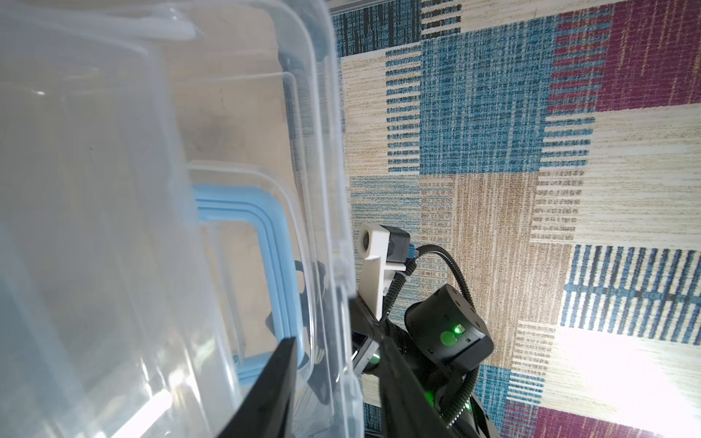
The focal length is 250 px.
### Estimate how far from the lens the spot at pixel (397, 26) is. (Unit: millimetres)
Somewhere near 427 millimetres.

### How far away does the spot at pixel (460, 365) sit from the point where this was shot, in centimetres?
Around 24.5 centimetres.

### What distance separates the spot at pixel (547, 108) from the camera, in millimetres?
390 millimetres.

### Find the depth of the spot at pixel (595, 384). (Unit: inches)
Maybe 19.0 inches.

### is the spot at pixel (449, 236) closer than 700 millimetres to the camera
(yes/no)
yes

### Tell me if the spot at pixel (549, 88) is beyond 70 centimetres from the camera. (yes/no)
no

